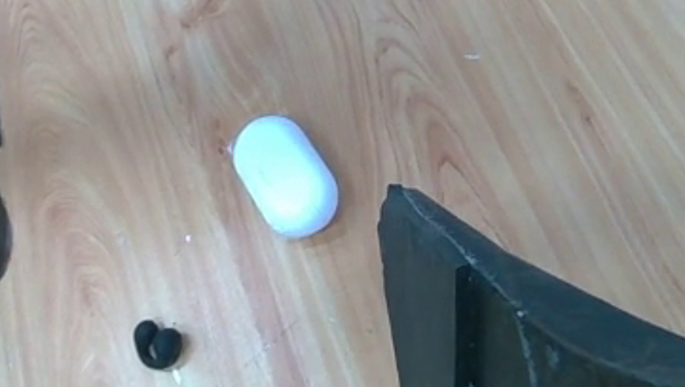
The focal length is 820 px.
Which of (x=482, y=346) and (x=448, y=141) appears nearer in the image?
(x=482, y=346)

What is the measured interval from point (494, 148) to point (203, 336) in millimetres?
171

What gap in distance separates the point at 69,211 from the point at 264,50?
0.479 feet

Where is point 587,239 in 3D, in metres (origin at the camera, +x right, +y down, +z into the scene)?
(0.106, 0.019, 0.388)

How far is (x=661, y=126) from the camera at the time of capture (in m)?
0.396

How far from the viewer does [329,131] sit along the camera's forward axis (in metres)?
0.434

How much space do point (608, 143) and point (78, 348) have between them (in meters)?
0.284

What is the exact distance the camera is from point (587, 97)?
40.7cm

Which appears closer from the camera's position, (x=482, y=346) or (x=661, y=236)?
(x=482, y=346)

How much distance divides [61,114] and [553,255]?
288 mm

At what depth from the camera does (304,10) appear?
46.0cm

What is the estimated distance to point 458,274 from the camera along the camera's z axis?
0.334 ft

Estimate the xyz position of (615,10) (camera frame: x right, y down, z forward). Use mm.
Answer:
(131, -91, 417)

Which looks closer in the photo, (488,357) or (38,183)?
(488,357)

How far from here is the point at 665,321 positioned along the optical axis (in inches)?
14.63

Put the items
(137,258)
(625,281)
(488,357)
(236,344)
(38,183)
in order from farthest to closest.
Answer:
(38,183)
(137,258)
(236,344)
(625,281)
(488,357)

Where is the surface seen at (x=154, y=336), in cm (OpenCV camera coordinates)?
(-9.7, 7.3, 41.5)

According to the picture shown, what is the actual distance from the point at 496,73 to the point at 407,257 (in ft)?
1.017

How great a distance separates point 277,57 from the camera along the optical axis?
0.454 m

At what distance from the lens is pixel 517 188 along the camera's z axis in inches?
15.82

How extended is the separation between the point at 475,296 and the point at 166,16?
16.61 inches

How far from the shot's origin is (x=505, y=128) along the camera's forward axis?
41.2 centimetres

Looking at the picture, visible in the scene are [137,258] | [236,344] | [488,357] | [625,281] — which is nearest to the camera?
[488,357]
